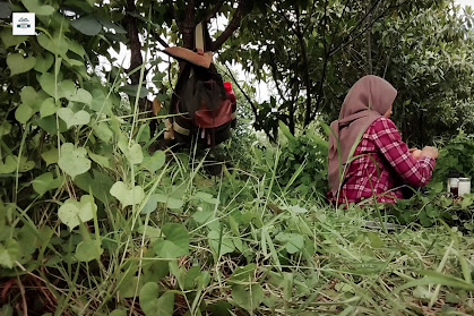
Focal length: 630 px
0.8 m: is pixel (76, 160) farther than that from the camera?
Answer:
Yes
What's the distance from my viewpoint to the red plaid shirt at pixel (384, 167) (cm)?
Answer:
383.6
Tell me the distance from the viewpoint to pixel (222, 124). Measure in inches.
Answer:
133.3
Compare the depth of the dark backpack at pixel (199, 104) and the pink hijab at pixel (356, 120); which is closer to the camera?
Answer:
dark backpack
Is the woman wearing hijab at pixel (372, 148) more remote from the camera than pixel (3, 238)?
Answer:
Yes
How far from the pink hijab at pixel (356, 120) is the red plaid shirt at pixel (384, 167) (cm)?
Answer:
33.3
